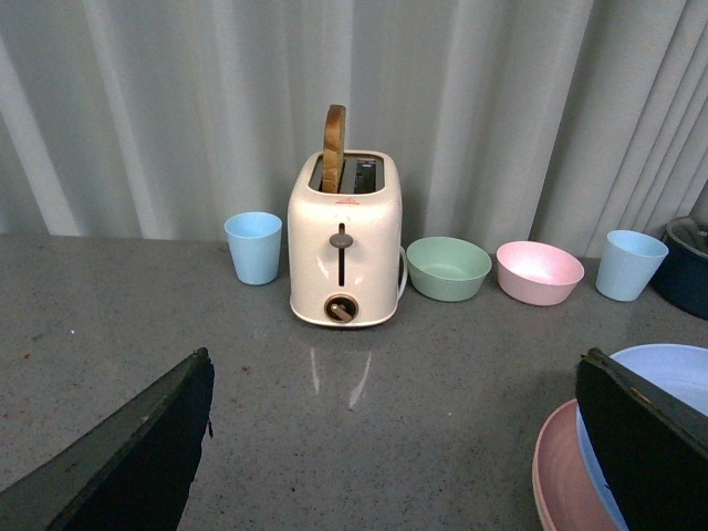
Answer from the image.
Relative to where the gripper currently aims, the light blue plate at (677, 367) lies 10.6 inches right and 7.5 inches down.
I can touch the pink plate at (569, 506) with my fingertips by moving 6.5 inches right, 10.6 inches down and 5.2 inches forward.
The TCP must translate sideways to align with the toaster at (345, 253), by 0.7 inches left.
The gripper's remaining advance to be level with the toaster at (345, 253) is 13.4 inches.
